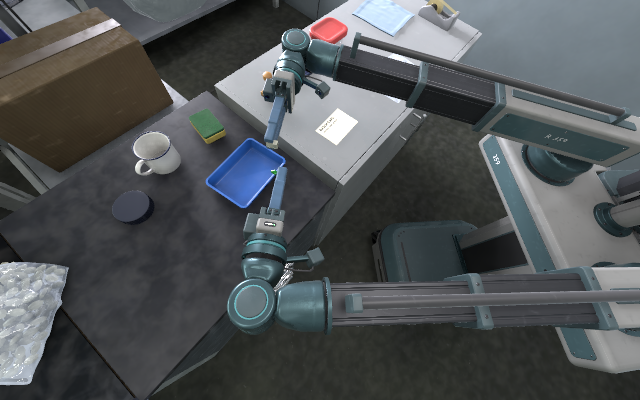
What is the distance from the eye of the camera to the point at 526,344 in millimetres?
1324

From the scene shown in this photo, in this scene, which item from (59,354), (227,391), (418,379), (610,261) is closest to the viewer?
(59,354)

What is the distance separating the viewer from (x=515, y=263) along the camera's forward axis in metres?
0.917

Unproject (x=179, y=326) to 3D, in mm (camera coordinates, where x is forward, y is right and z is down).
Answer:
(538, -307, 276)

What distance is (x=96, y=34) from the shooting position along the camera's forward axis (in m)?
0.822

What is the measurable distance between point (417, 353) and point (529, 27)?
188.0 centimetres

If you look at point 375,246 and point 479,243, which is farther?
point 375,246

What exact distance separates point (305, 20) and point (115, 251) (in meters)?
2.439

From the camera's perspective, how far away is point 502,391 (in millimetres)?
1223

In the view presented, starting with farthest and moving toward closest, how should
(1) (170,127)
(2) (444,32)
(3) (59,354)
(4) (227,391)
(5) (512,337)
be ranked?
(5) (512,337)
(4) (227,391)
(2) (444,32)
(1) (170,127)
(3) (59,354)

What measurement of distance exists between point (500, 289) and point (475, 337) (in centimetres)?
126.1

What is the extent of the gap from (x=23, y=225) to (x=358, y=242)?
128.5 centimetres

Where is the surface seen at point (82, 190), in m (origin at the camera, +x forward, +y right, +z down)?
(0.635, -0.612, -0.024)

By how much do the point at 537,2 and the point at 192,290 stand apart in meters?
2.044

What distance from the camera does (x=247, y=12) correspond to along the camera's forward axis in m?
2.196

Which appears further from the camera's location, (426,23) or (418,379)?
(418,379)

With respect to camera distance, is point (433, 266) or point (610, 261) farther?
point (433, 266)

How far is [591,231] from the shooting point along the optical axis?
0.587 metres

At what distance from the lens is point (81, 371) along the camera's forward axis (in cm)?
49.0

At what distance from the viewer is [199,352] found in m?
0.681

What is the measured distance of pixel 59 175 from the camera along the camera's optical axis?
35.75 inches

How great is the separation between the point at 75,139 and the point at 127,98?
22.7 centimetres

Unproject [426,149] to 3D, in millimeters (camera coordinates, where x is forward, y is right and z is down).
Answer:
(1790, 774, -367)
